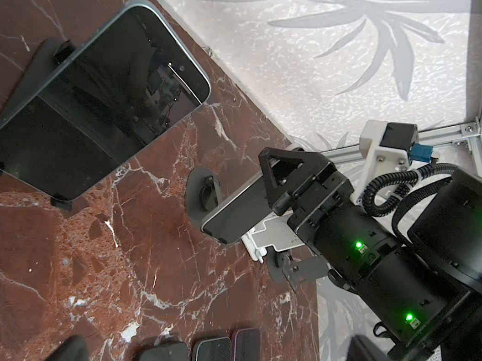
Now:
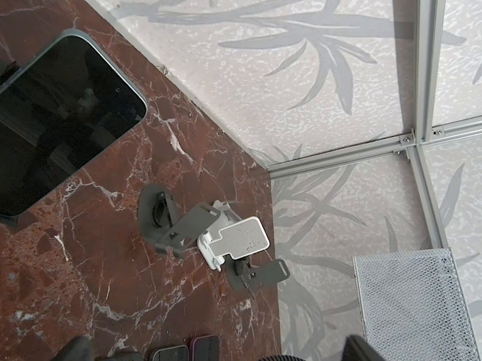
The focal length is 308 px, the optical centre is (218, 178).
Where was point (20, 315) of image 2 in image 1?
[73, 300]
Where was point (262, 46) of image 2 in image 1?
[315, 25]
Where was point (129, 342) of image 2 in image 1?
[175, 332]
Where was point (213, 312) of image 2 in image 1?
[254, 304]
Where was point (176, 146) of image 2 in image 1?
[220, 132]
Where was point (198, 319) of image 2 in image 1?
[240, 311]
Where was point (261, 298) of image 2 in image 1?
[301, 292]
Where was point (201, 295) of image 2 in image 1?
[243, 286]
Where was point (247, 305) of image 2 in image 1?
[287, 298]
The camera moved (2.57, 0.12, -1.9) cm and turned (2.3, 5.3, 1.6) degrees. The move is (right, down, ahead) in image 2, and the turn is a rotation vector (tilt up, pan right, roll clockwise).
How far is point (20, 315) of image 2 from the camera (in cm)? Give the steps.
In image 1: (73, 300)
Lens distortion: small, but non-square pixels can throw off triangulation
Estimated depth ≈ 25.9 cm
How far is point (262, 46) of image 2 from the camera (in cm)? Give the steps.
In image 1: (315, 25)
Lens distortion: small, but non-square pixels can throw off triangulation
Estimated depth ≈ 51.7 cm
